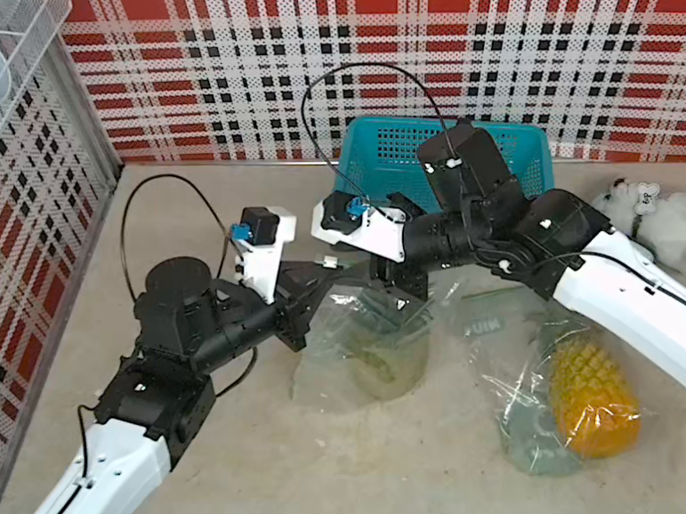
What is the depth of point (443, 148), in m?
0.555
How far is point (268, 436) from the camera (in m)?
0.912
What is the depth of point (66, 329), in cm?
102.3
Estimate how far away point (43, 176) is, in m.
1.055
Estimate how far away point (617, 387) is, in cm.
83.7
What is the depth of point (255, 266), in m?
0.637
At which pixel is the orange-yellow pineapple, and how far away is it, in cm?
(597, 397), 82.6 cm
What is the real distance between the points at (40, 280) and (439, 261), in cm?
74.9
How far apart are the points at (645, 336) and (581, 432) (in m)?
0.362
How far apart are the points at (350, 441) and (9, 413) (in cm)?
50.5
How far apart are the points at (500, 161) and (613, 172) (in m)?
0.775
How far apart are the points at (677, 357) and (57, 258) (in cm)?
99.9
